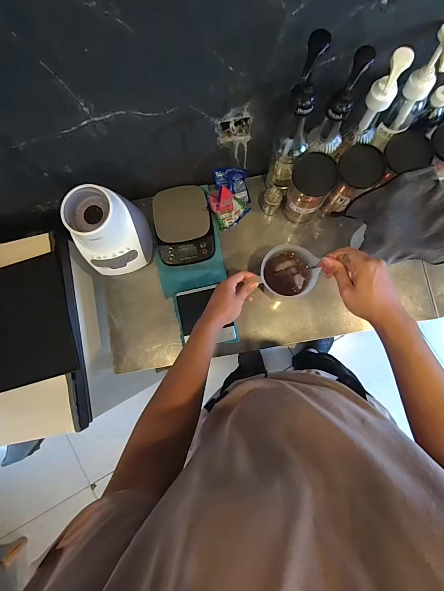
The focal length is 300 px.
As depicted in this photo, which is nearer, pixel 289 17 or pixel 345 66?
pixel 289 17

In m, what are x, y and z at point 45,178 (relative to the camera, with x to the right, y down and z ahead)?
(-0.392, -0.258, 0.652)

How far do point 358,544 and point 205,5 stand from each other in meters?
0.57

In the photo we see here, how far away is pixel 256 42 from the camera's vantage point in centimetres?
42.8

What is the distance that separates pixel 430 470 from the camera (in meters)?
0.26

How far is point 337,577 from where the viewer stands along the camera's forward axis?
18.0 cm

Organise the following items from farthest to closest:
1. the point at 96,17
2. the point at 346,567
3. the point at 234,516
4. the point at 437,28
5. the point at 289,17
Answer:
the point at 437,28 → the point at 289,17 → the point at 96,17 → the point at 234,516 → the point at 346,567

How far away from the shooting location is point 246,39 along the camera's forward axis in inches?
16.57

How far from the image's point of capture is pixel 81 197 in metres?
0.63

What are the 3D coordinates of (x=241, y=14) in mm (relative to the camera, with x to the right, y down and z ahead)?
(25, -368, 387)

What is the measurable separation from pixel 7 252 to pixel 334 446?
0.83m

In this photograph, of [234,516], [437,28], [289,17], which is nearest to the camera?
[234,516]

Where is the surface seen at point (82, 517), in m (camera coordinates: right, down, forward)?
(-0.136, 0.217, 0.288)

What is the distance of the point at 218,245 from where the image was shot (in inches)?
30.61

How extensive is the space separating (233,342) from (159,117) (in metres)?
0.51

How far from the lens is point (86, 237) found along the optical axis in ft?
2.14

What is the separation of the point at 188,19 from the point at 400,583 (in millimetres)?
586

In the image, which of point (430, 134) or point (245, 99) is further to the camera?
point (430, 134)

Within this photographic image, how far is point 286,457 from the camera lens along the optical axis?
267 mm

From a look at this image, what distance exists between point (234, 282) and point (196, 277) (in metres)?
0.19

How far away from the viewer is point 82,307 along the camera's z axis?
31.57 inches

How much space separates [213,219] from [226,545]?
0.69m

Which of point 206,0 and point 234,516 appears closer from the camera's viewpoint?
point 234,516
